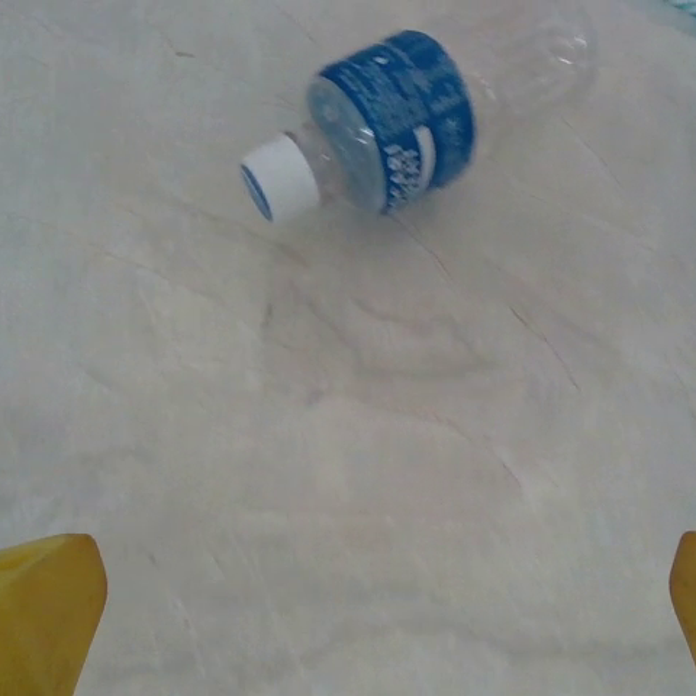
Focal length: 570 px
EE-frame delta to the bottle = right: 8 mm, up: 60 mm and forward: 163 mm
